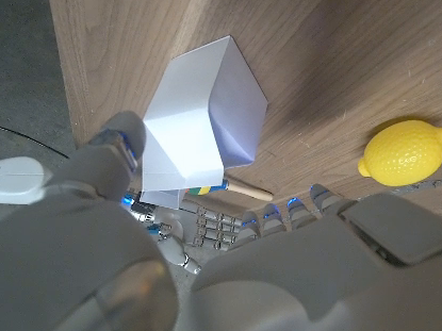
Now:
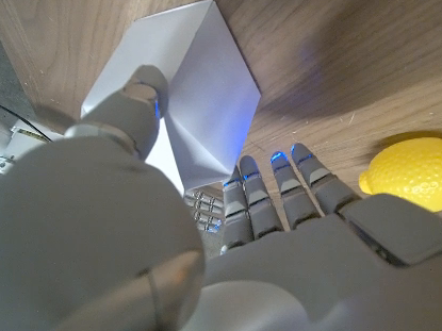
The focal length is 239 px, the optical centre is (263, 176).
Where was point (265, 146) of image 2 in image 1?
[277, 151]
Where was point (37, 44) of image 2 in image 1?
[95, 88]
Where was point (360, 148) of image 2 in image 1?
[355, 140]
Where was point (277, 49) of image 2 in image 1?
[280, 66]
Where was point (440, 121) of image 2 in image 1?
[413, 106]
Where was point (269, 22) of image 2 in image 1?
[274, 48]
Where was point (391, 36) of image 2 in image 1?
[361, 46]
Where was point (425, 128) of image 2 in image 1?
[403, 113]
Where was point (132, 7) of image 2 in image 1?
[174, 50]
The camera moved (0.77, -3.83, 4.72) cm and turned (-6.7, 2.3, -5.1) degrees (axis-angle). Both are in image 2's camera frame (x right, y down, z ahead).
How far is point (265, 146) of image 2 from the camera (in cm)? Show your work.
In image 1: (277, 151)
Lens distortion: small
Corrected for the turn = (277, 151) rotated by (6.7, -2.3, 5.1) degrees = (271, 123)
Shift in y = 123 − 146 = -23 px
Pixels from centre = 123 − 176 = -53 px
Depth = (focal length × move down − pixels from centre × move ahead) ÷ shift = (239 × (-3.83) − (-53) × 4.72) ÷ (-23) = (-915.37 − (-250.16)) ÷ (-23) = -665.21 ÷ (-23) = 28.9 cm
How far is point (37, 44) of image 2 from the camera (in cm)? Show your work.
In image 1: (95, 88)
Lens distortion: small, but non-square pixels can throw off triangulation
Depth ≈ 24.2 cm
